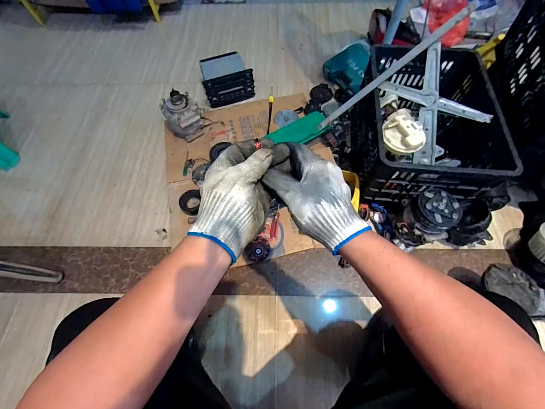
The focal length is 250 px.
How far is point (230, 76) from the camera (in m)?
1.057
